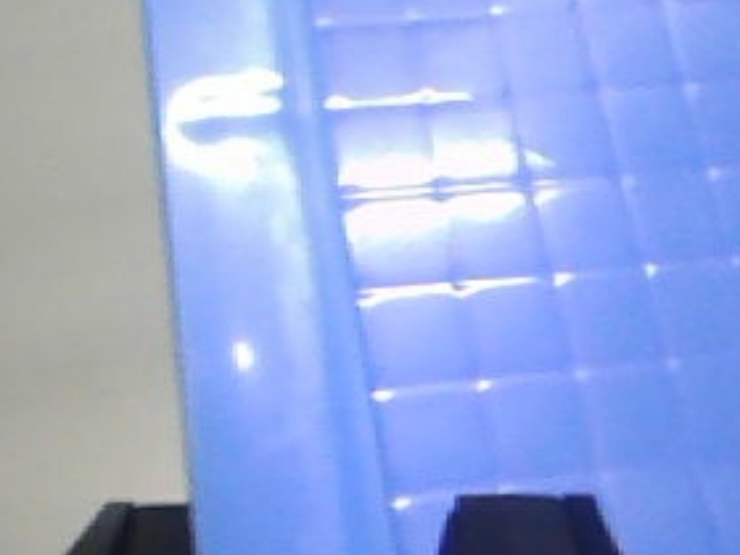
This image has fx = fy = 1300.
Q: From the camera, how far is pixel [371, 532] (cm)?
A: Close to 11.4 centimeters.
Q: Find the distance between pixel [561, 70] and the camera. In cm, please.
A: Close to 29.2 centimeters.
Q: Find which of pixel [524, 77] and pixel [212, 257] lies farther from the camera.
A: Probably pixel [524, 77].
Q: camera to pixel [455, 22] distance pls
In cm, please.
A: The camera is 29.4 centimeters from pixel [455, 22].
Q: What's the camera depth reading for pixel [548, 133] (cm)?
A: The camera is 28.5 centimeters from pixel [548, 133].
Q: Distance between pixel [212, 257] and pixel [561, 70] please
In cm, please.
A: Close to 18.0 centimeters.
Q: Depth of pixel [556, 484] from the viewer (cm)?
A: 25.6 centimeters from the camera.
